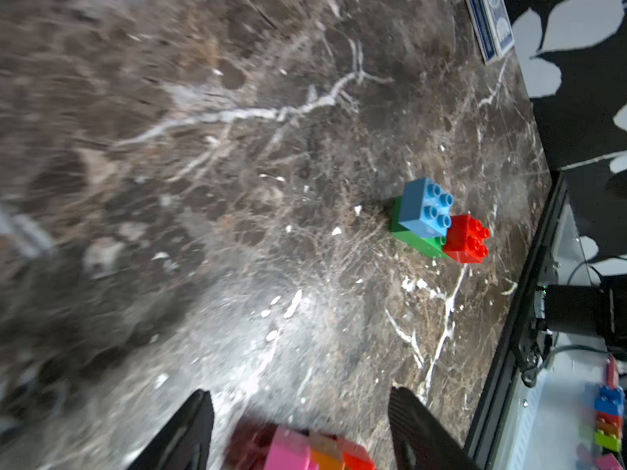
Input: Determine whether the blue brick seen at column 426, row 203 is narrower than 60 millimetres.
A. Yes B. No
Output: A
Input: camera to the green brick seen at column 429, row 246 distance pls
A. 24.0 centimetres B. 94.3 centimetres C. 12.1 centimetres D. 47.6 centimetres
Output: A
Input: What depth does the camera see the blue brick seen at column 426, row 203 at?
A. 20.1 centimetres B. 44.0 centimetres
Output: A
